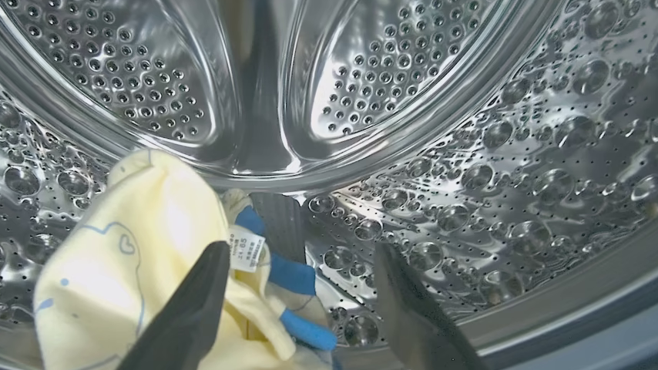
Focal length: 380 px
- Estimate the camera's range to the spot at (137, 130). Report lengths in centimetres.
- Approximately 37.5 centimetres.
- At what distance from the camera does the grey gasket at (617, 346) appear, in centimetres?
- 13.0 centimetres, roughly.
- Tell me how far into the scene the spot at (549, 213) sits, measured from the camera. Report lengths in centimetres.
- That's 27.9 centimetres.
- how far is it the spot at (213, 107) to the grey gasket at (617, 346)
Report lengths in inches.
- It comes to 13.8 inches.
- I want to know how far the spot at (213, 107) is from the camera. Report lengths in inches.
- It's 14.8 inches away.
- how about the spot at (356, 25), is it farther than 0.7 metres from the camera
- No.
